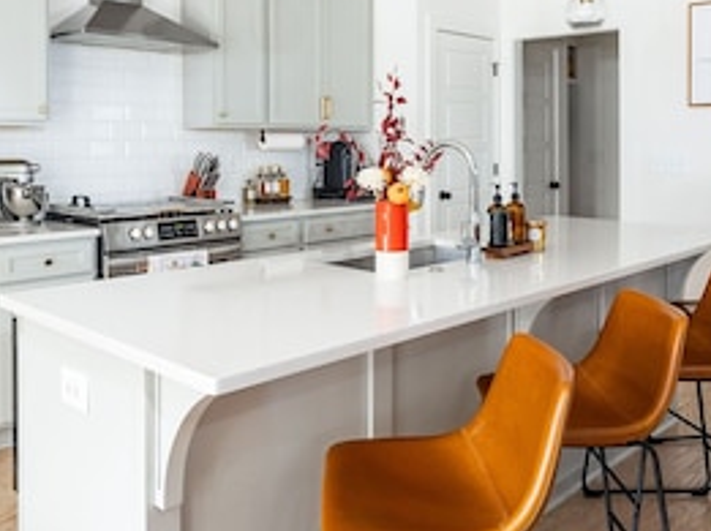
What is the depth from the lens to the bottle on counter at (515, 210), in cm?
270.3
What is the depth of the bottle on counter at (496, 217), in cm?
263.1
